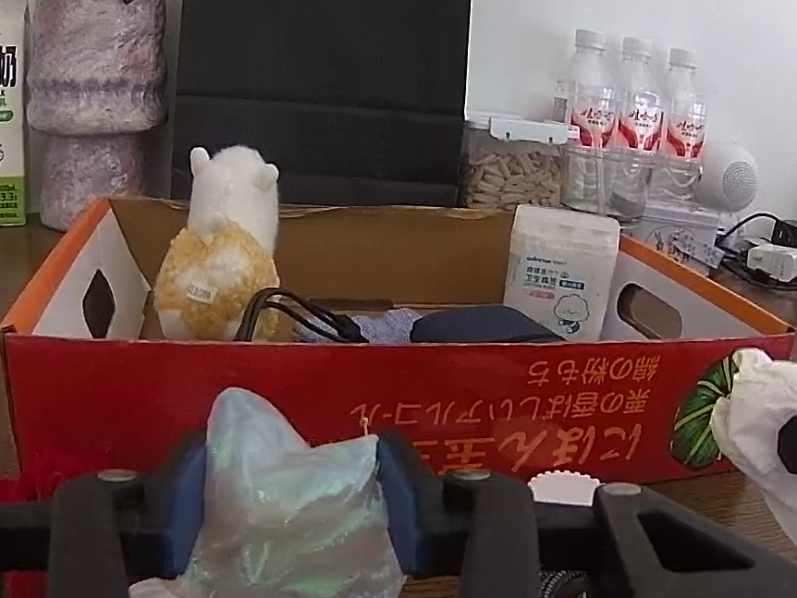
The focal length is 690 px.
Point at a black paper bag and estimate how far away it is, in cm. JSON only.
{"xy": [330, 45], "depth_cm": 56.8}
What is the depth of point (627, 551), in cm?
7.4
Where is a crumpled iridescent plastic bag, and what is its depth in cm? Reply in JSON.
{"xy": [293, 544], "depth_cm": 12.8}
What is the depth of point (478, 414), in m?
0.235
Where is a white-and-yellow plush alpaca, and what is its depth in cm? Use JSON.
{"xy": [224, 258], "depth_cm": 30.3}
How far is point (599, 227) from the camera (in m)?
0.379
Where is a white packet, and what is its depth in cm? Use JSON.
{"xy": [561, 272], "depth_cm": 37.9}
